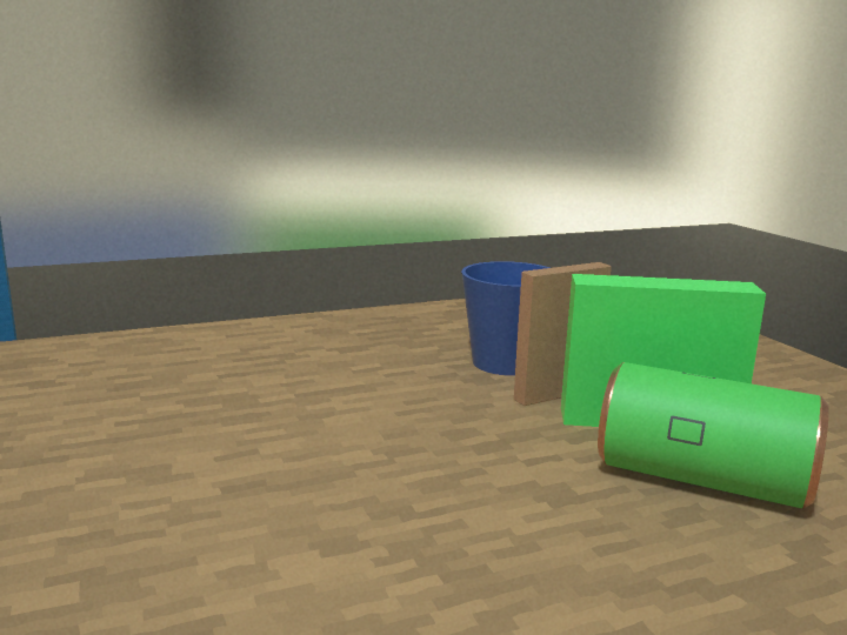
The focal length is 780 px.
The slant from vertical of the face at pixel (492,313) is 9 degrees.
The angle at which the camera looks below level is 17 degrees.
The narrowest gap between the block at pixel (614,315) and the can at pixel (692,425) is 2 cm.
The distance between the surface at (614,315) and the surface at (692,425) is 11 cm.
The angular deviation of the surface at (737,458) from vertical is 3 degrees.
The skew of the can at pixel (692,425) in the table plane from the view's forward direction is 65 degrees.
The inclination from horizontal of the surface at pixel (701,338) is 90 degrees.
